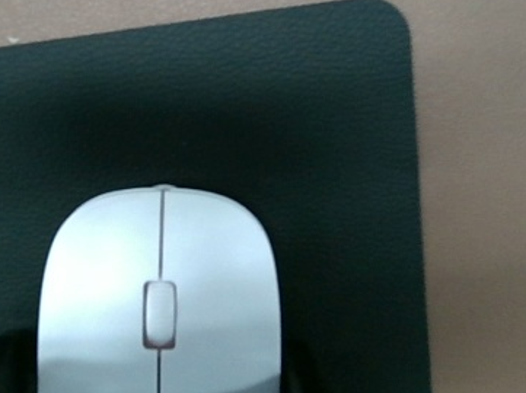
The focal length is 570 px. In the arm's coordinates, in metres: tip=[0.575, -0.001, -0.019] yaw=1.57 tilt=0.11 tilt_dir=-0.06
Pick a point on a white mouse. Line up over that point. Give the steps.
White mouse: pixel (158, 334)
Where the gripper would land: (151, 362)
Error right in the image ≈ 0.005 m
Error up in the image ≈ 0.027 m
Image right, in the arm's axes = (cos(yaw), sin(yaw)) = (cos(1.57), sin(1.57)) = (0.001, 1.000)
Image up, in the arm's axes = (-sin(yaw), cos(yaw)) = (-1.000, 0.001)
Move = error right · image right + error up · image up = 0.005 · (0.001, 1.000) + 0.027 · (-1.000, 0.001) = (-0.027, 0.005) m
Goal = tip + move = (0.575, -0.001) + (-0.027, 0.005) = (0.548, 0.004) m
Length of the move = √((-0.027)² + 0.005²) = 0.027 m
Lined up before the move (within 0.02 m)? 0.027 ≥ 0.02, so no
